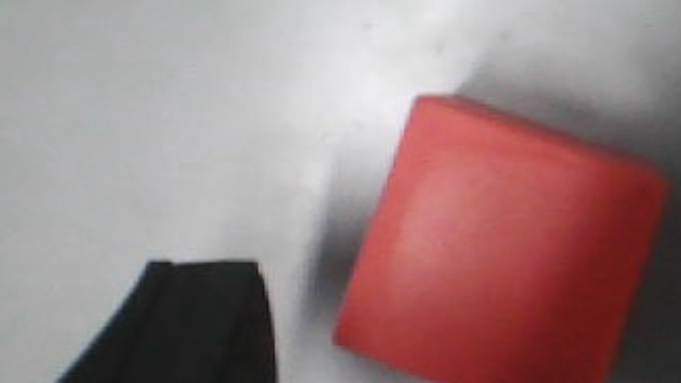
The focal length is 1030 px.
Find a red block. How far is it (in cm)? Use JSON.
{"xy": [505, 254], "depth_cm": 13.0}
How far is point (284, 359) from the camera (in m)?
0.175
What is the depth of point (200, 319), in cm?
10.1
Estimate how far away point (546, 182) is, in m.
0.130
